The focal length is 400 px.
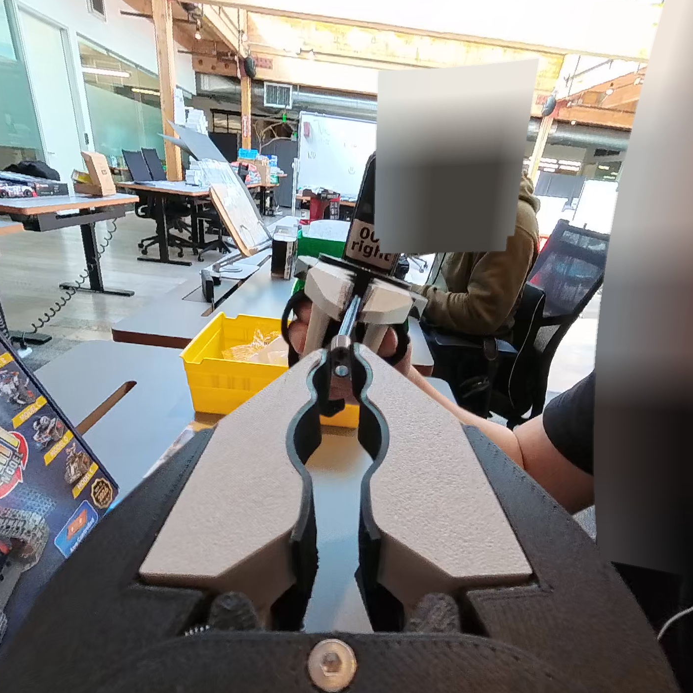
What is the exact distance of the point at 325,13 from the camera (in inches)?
211.35

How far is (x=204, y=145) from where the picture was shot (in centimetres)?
145.8

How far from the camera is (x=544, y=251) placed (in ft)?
5.113

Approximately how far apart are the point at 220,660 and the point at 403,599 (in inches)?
1.36

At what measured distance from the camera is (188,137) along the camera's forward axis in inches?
55.12

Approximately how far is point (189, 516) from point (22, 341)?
282.6 centimetres

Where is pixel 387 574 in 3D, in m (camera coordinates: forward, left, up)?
(0.068, -0.008, -0.042)

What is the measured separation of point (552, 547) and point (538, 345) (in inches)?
54.39

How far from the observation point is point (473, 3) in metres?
5.146

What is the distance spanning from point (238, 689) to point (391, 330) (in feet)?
0.769

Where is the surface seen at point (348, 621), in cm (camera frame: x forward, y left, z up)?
(34.1, -0.3, -25.5)

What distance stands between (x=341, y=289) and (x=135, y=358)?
714 mm

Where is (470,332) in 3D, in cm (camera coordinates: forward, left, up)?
(119.2, -36.8, 2.9)

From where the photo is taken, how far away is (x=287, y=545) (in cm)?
6.6

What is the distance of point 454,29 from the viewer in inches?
206.33

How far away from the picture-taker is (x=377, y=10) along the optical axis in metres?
5.289

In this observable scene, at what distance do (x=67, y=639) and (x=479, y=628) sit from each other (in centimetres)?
5.9

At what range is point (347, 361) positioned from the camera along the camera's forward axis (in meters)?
0.147
